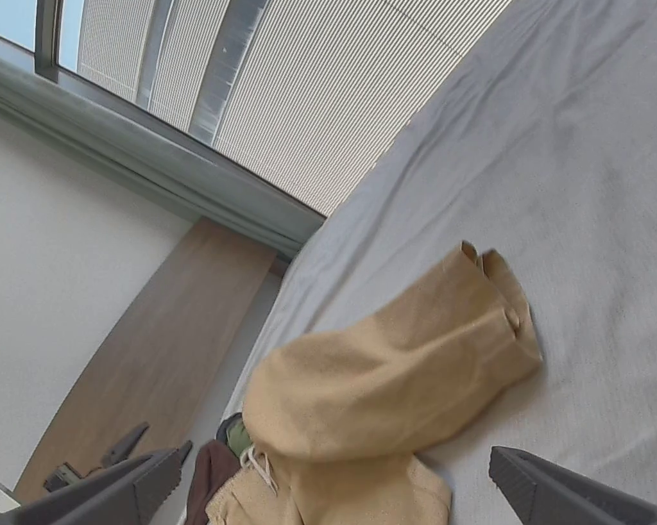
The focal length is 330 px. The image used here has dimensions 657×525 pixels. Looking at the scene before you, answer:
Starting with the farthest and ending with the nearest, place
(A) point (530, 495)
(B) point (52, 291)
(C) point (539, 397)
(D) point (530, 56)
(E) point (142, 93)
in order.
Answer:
(E) point (142, 93) → (B) point (52, 291) → (D) point (530, 56) → (C) point (539, 397) → (A) point (530, 495)

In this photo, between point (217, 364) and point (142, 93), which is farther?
point (142, 93)

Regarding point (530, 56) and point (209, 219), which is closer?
point (530, 56)

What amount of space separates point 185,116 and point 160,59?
0.861 feet

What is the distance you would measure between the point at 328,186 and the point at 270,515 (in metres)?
1.188

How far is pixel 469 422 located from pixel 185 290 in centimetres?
122.1

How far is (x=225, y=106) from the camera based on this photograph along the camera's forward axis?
4.062 ft

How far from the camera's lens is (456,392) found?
0.174 meters

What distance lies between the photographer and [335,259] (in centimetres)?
77.8

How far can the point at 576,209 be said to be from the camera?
0.193 m

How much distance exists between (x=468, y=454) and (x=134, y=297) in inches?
50.82

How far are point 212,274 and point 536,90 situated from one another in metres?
1.247

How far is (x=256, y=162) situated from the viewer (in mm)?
1365

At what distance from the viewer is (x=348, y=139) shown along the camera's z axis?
119.9 centimetres

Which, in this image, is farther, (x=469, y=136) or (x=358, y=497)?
(x=469, y=136)

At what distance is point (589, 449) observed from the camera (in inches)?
4.29

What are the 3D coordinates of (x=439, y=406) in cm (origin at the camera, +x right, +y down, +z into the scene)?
(6.6, 8.5, 18.1)

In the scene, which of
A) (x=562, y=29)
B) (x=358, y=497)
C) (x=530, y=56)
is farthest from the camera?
(x=530, y=56)

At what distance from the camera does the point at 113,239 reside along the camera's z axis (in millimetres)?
1267

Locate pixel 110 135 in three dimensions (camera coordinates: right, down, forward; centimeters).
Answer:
(-92.1, -54.8, 121.9)

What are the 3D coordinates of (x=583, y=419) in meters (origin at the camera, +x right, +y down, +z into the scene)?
(0.119, 0.071, 0.120)

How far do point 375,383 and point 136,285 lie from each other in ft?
4.136

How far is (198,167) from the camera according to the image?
1.287 meters
